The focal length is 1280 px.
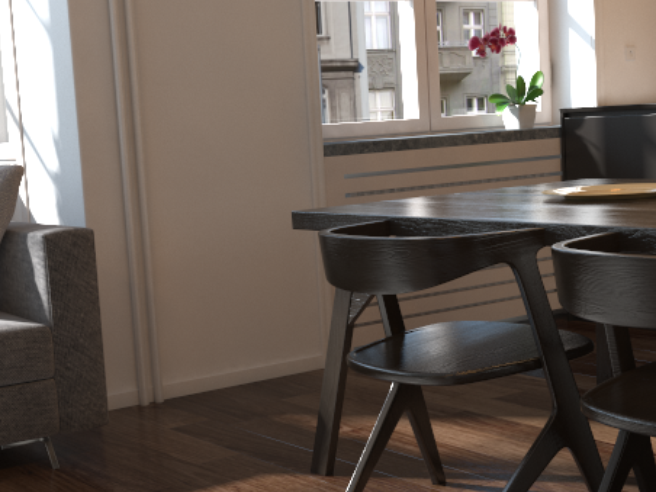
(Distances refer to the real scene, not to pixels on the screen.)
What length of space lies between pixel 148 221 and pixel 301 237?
0.64 metres

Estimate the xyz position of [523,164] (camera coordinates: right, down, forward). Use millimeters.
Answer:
(791, -329, 5219)

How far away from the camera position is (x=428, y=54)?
5212 millimetres

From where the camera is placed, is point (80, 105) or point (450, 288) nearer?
point (80, 105)

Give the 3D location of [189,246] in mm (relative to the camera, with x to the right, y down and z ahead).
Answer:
(-469, 0, 4342)

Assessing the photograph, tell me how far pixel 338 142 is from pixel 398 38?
54.8m

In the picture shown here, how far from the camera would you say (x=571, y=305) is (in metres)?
2.16

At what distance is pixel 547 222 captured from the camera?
8.39 ft

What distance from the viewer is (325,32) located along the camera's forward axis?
171 ft

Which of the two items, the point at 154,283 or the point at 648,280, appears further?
the point at 154,283

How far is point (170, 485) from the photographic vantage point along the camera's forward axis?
3.27m

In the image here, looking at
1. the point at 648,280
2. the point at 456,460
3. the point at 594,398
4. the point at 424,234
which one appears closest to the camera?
the point at 648,280

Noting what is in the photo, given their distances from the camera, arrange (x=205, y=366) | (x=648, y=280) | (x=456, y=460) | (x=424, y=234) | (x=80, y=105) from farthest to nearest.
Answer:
(x=205, y=366) > (x=80, y=105) > (x=456, y=460) > (x=424, y=234) > (x=648, y=280)

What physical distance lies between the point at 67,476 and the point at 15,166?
873 millimetres

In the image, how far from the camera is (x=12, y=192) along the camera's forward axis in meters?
3.56

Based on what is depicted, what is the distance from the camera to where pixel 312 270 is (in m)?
4.64

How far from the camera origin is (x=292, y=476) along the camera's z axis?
10.8 ft

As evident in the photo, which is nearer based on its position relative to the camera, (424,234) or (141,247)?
(424,234)

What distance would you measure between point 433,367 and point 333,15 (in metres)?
50.6

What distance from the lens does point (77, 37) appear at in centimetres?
407

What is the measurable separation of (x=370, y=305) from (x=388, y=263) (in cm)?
232

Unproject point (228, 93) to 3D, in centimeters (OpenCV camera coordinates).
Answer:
(-34, -52, 440)

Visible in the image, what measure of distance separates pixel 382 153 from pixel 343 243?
2.20 meters
